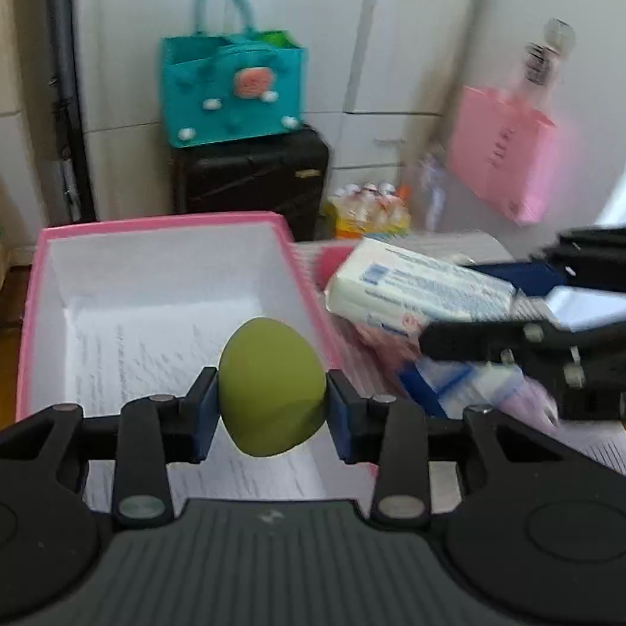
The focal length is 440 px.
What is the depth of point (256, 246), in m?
0.400
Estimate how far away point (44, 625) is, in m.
0.033
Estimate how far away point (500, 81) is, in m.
1.003
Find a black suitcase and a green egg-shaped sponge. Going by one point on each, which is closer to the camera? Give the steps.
Black suitcase: at (252, 175), depth ≈ 94.0 cm
Green egg-shaped sponge: at (271, 388), depth ≈ 13.6 cm
Comparison: 13.6 < 94.0
Closer: green egg-shaped sponge
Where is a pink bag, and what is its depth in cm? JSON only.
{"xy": [501, 160], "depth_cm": 97.3}
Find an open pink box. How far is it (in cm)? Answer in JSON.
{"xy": [160, 225], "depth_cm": 36.0}
